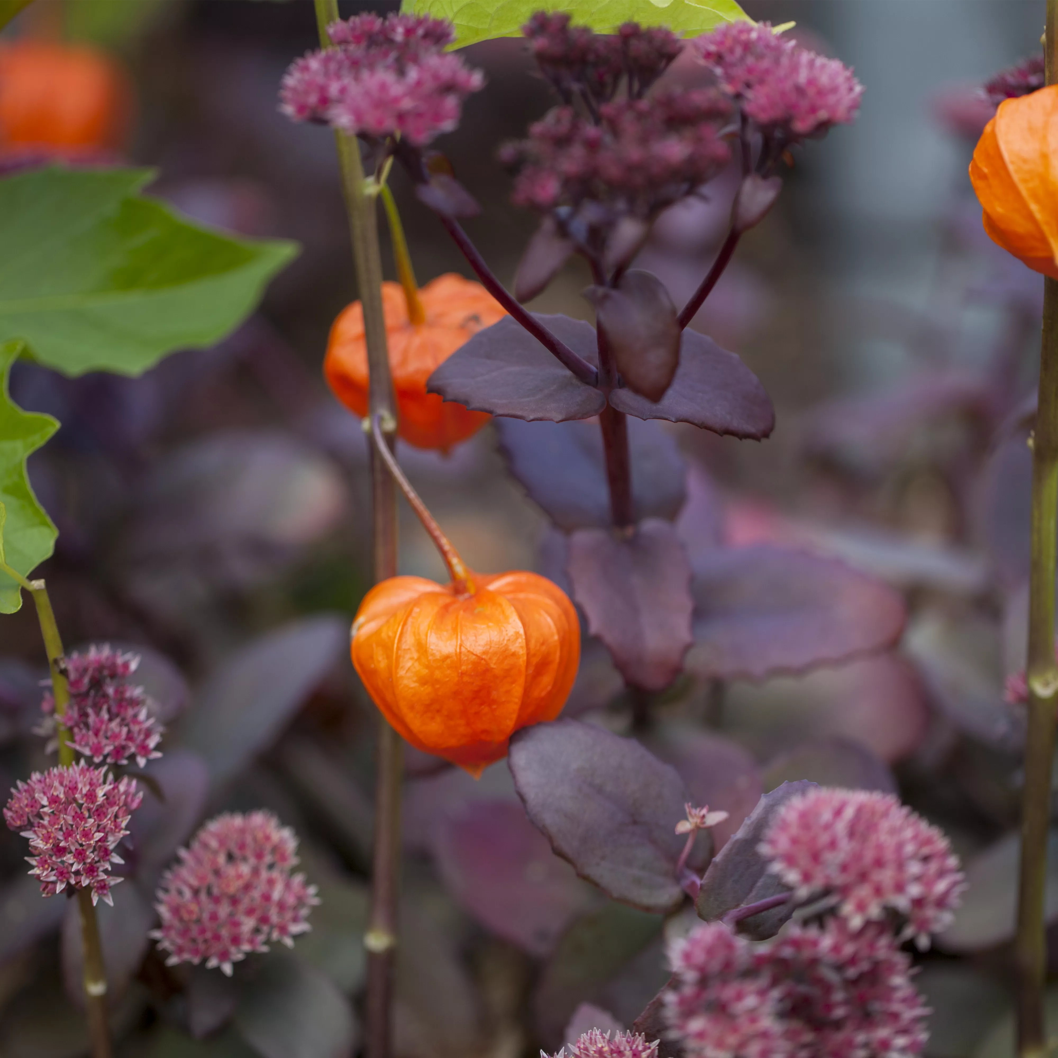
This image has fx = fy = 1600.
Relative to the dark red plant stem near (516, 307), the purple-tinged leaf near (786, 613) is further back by 4.4 inches.
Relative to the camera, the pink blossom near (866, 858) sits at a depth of 12.1 inches.
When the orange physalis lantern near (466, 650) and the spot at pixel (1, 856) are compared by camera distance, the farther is the spot at pixel (1, 856).
